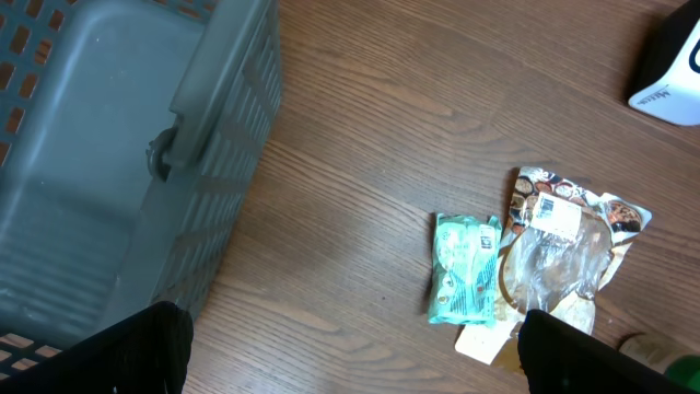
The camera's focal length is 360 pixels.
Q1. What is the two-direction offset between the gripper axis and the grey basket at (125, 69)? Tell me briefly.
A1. Slide 245 mm to the left and 30 mm up.

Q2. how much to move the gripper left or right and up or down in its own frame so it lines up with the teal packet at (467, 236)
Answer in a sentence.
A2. The gripper should go 128 mm to the right and 137 mm down.

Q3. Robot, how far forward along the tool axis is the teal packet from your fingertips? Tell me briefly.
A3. I'd say 261 mm.

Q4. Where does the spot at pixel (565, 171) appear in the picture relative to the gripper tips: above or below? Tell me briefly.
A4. In the picture, the spot at pixel (565, 171) is above the gripper tips.

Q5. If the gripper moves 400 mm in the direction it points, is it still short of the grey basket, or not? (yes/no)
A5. No.

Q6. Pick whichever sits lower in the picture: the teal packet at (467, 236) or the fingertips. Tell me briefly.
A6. The fingertips are lower in the picture.

